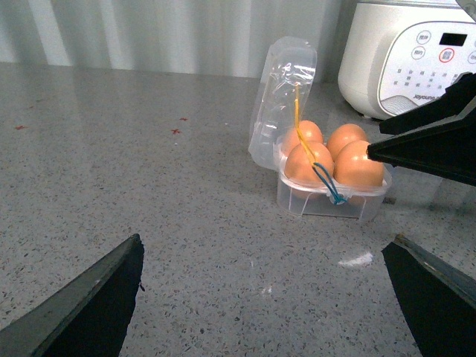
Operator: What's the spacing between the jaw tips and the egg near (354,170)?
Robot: about 17.6 centimetres
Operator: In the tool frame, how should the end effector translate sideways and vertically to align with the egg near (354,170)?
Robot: right by 9.0 centimetres, then down by 4.6 centimetres
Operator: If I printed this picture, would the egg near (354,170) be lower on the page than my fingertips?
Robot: no
